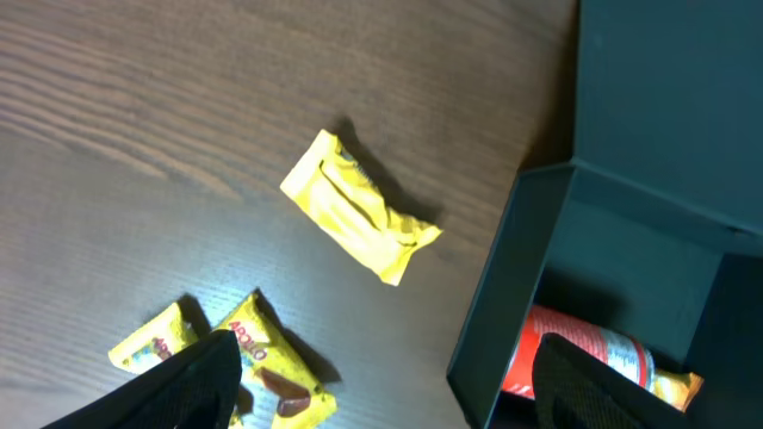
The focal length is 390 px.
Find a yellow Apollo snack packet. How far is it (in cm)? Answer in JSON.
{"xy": [379, 234], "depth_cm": 27.7}
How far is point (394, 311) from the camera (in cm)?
31.6
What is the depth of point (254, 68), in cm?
30.1
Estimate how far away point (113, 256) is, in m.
0.299
